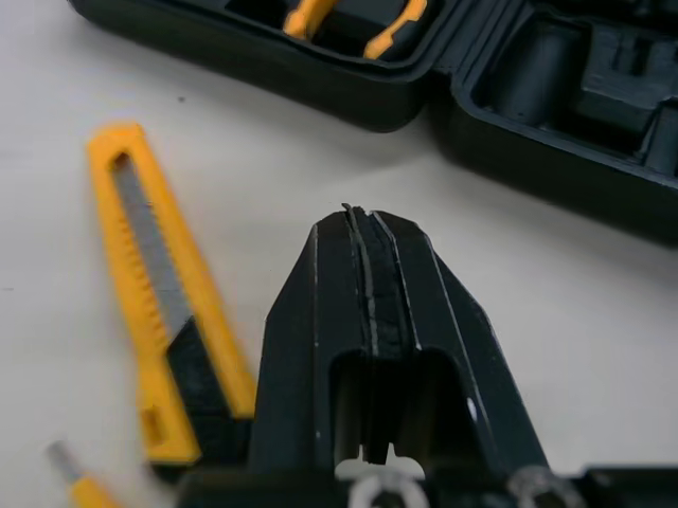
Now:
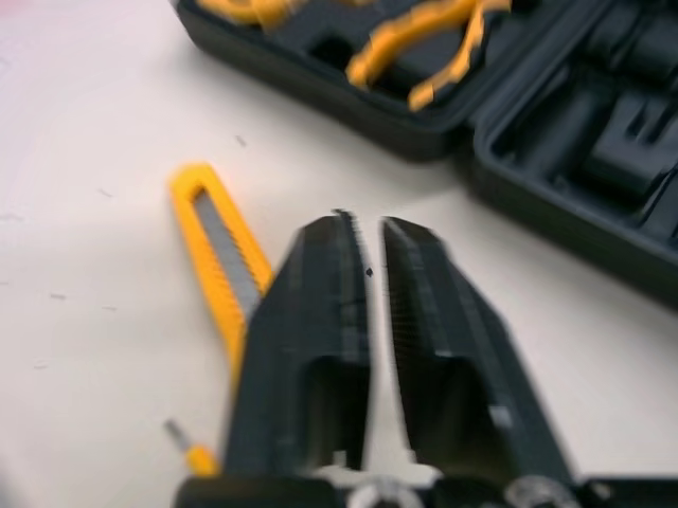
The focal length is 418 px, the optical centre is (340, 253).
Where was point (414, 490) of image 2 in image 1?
on the gripper
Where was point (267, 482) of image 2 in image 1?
on the gripper
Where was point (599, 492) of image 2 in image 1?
on the gripper
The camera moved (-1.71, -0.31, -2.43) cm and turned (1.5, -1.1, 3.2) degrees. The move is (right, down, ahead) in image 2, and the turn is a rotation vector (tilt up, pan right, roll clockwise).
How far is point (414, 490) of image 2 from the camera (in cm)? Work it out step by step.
In image 1: it moves with the camera, so can't triangulate
Depth by eye ≈ 5.5 cm
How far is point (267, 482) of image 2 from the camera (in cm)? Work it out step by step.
In image 1: it moves with the camera, so can't triangulate
Depth by eye ≈ 5.2 cm
